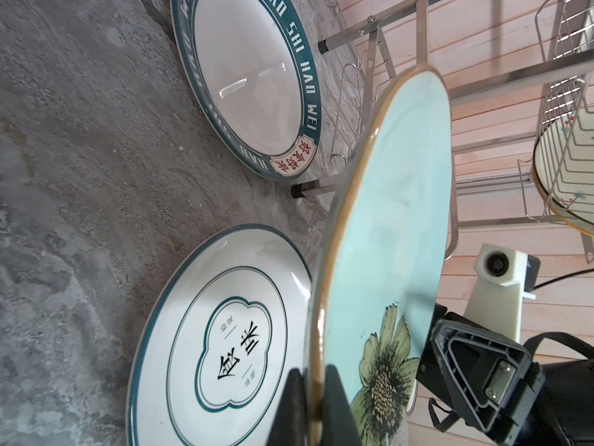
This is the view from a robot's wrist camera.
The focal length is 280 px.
Which one's nearer, the quatrefoil plate located at column 225, row 346 or the lettered plate located at column 247, row 70? Answer in a sentence.

Comparing the quatrefoil plate located at column 225, row 346 with the lettered plate located at column 247, row 70, the nearer to the camera is the quatrefoil plate.

Where along the depth axis is the pale green plate located at column 392, row 222, counting from the camera? Answer in cm. Answer in a sentence.

The distance from the camera to the pale green plate located at column 392, row 222 is 15.2cm.

Is the marble counter located at column 28, row 178 less than 8cm away from where the picture was taken? (yes/no)

No

Between the quatrefoil plate located at column 225, row 346 and the pale green plate located at column 392, row 222, how far is it? Answer in cm. Answer in a sentence.

In the real scene, the pale green plate located at column 392, row 222 and the quatrefoil plate located at column 225, row 346 are separated by 16.0cm, point to point.

When you look at this photo, can you tell me which of the two, the point at column 240, row 433 or the point at column 413, row 287, is positioned farther away from the camera that took it? Answer in a sentence.

Between the point at column 240, row 433 and the point at column 413, row 287, the one lying at greater depth is the point at column 240, row 433.

